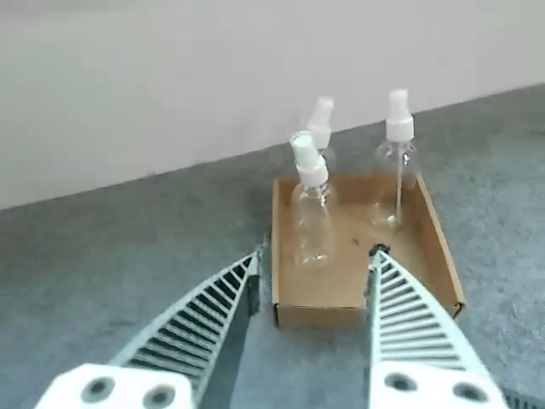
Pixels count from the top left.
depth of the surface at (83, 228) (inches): 17.3
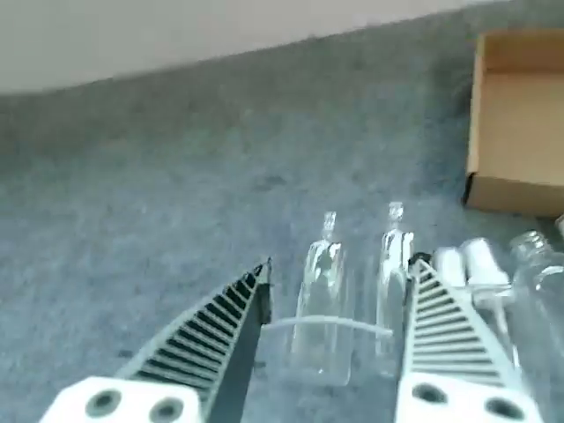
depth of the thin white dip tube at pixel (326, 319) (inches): 10.4
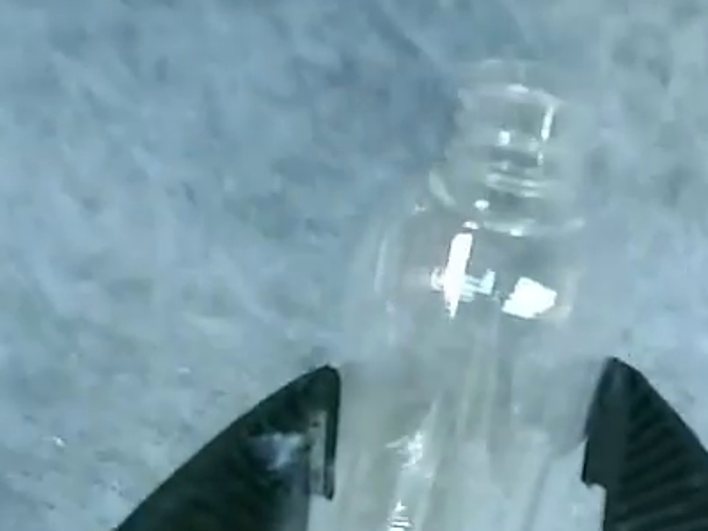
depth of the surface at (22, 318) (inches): 6.4
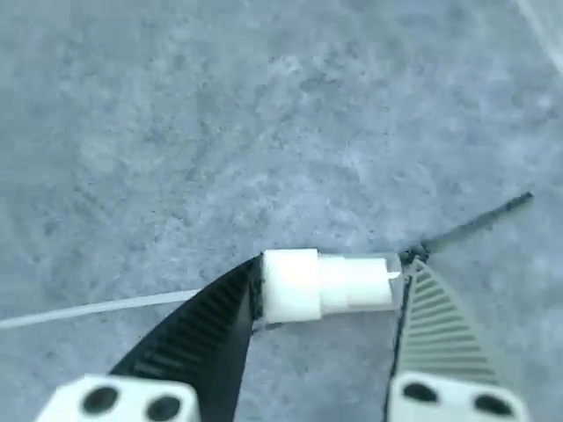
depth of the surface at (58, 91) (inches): 4.9
